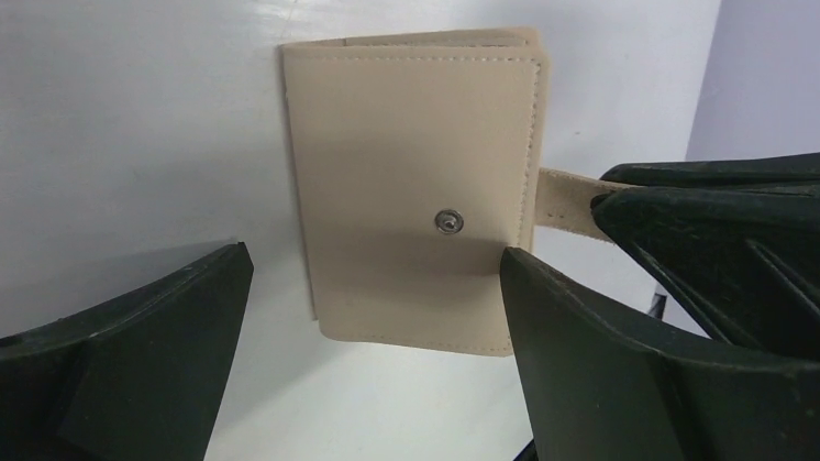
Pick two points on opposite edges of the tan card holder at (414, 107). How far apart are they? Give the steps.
True size ≈ 9.7 cm
Edge pixels: (300, 208), (597, 180)
Size in pixels = sqrt((597 - 300)^2 + (208 - 180)^2) = 298 px
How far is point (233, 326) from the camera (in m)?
0.14
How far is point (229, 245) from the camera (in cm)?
14.3
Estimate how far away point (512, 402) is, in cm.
36.0
